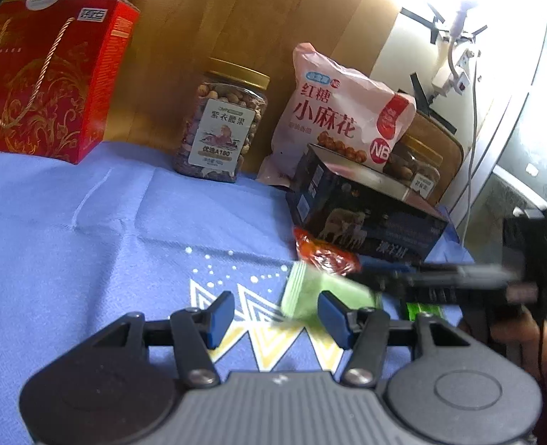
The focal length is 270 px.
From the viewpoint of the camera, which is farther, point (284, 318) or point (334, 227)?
point (334, 227)

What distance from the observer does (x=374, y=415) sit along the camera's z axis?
0.143ft

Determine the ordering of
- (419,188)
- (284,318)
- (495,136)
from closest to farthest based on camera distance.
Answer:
(284,318) < (419,188) < (495,136)

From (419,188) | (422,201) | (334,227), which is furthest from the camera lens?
(419,188)

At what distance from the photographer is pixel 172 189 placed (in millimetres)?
272

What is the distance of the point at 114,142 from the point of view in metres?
0.319

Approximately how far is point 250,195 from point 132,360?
29.4cm

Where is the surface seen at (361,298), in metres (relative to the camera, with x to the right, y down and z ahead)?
(0.071, 0.061, 0.200)

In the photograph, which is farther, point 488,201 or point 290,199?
point 488,201

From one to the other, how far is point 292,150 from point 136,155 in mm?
224

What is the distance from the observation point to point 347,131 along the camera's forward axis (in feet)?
1.222

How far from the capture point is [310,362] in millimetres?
155

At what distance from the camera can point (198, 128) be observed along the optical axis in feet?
0.984

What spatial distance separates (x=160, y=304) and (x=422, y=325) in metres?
0.141

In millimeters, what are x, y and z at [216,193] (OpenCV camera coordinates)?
(-67, -34, 309)

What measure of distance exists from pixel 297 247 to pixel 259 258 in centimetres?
6.0

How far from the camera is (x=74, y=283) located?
0.126 meters

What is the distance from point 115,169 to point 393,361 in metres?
0.329

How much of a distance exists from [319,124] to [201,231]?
0.245 m

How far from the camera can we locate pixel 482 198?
54.5 cm

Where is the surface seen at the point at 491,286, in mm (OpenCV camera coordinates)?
(162, 46, 145)

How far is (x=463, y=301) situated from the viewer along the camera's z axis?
15.7 centimetres

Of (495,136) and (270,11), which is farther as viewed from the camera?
(495,136)
